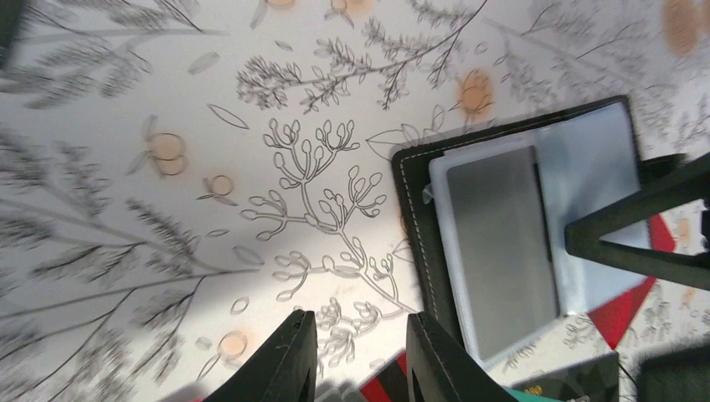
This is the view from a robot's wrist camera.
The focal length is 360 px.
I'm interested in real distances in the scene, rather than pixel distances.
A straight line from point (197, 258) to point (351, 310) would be 0.060 m long.
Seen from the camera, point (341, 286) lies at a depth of 0.139 m.
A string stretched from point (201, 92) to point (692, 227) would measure 0.303 m.
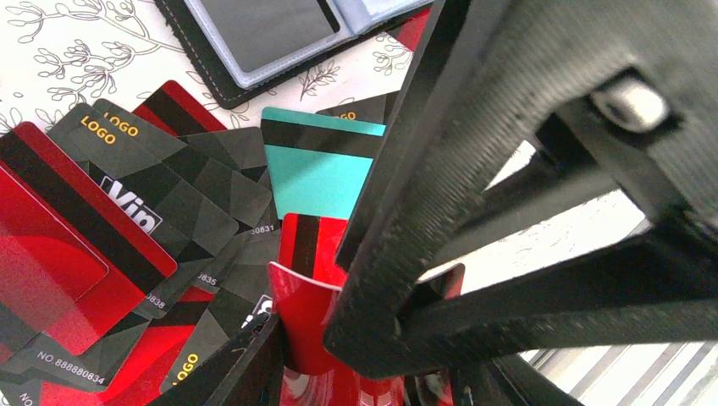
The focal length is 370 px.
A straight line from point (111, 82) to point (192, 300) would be 0.104 m long.
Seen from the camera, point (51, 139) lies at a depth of 0.153 m.
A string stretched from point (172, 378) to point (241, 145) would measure 0.110 m.
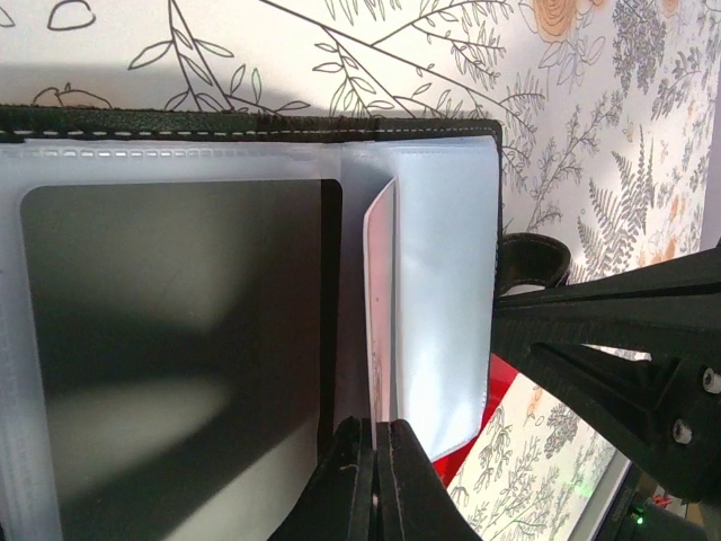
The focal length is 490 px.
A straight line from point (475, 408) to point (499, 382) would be 0.033 m long.
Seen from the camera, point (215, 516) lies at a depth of 0.107 m.
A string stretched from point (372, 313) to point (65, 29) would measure 0.086 m.
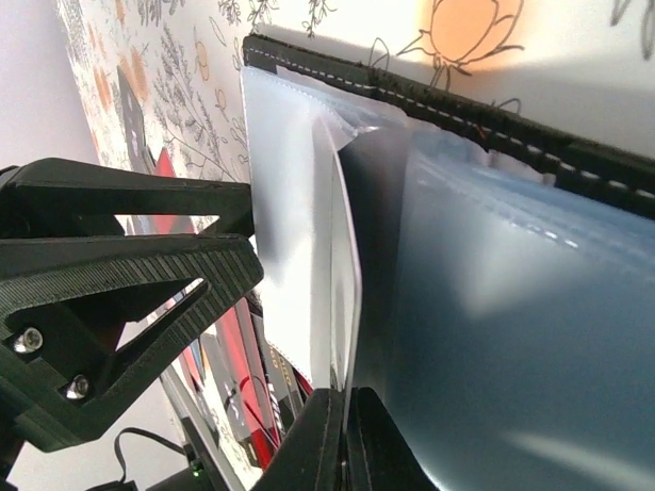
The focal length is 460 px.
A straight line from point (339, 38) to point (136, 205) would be 0.091 m long.
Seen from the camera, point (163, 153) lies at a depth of 0.271 m.
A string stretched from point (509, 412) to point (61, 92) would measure 0.692 m.
